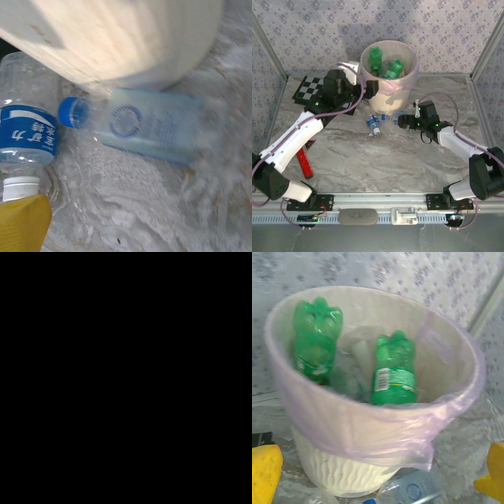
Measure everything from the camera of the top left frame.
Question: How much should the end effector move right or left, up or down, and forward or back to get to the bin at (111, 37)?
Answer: Left by 27 millimeters, up by 67 millimeters and forward by 87 millimeters

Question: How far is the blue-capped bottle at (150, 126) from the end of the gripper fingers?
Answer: Around 74 millimeters

